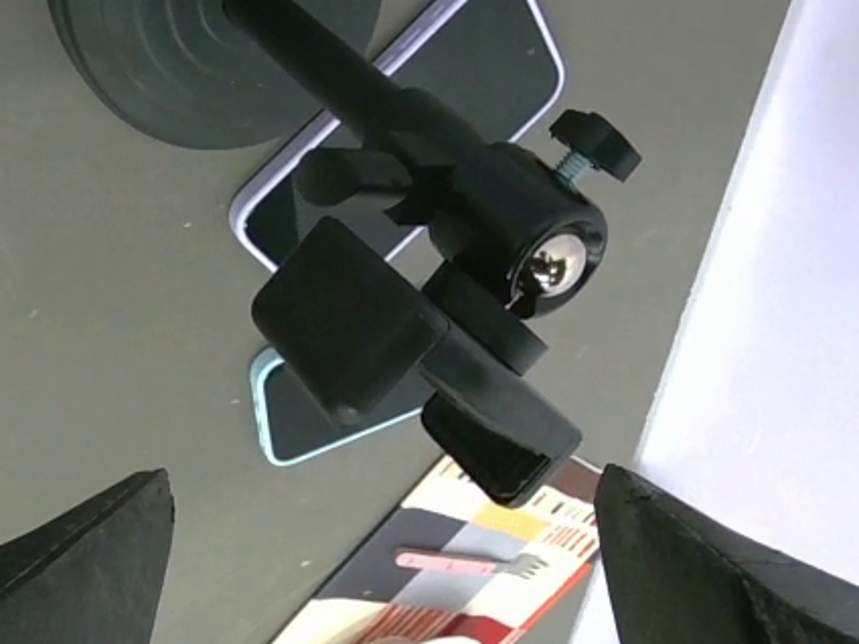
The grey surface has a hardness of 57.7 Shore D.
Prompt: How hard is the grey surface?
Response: The grey surface has a hardness of 57.7 Shore D.

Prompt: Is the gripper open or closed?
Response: It is open.

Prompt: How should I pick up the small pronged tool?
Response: Grip it by its handle and keep clear of the prongs.

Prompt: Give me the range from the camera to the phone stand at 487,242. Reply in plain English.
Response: I'd estimate 15.5 cm.

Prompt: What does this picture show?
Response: A black stand with a round base and a clamp is on a grey surface, with two phone-like devices with dark screens and a patterned item holding a small pink-handled tool nearby.

